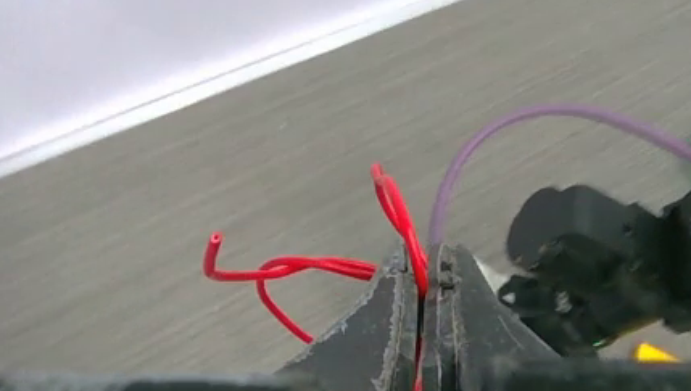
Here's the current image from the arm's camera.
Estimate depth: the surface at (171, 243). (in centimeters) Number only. 68.7
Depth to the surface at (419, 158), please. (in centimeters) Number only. 73.3
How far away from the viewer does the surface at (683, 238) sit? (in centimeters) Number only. 39.3
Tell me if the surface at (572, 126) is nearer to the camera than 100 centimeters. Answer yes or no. Yes.
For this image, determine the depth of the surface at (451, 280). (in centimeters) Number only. 11.4
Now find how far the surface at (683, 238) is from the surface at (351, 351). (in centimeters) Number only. 36.7
